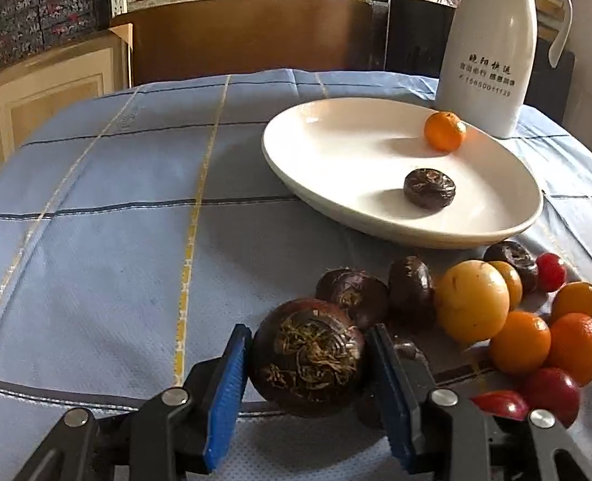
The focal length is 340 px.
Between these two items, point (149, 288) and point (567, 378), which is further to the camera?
point (149, 288)

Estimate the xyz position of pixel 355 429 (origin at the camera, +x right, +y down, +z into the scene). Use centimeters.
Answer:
(2.7, 8.7, 13.7)

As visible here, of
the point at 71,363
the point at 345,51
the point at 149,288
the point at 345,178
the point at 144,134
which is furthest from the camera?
the point at 345,51

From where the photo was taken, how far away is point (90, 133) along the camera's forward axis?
0.375m

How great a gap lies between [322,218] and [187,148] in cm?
17.7

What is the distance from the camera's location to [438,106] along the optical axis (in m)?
0.460

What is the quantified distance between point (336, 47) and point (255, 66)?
291mm

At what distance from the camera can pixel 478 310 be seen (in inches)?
5.68

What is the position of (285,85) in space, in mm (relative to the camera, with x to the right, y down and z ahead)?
(-18, -251, 506)

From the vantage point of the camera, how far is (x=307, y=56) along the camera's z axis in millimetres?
1047

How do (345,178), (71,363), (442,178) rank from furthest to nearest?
(345,178) → (442,178) → (71,363)

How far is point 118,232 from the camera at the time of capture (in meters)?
0.233

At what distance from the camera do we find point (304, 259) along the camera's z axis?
0.219 metres

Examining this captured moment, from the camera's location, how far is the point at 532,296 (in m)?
0.197

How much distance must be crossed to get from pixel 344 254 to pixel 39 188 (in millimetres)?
314

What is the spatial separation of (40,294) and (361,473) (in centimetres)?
22.5

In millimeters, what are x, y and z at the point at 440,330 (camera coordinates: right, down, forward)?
(83, 52, 178)

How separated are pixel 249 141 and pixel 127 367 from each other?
26.2 centimetres

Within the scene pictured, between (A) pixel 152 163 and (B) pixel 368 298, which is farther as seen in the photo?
(A) pixel 152 163

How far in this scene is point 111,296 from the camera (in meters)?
0.189

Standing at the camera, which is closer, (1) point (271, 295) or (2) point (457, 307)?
(2) point (457, 307)

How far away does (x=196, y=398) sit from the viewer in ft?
0.250

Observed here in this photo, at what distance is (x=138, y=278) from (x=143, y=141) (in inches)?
8.42
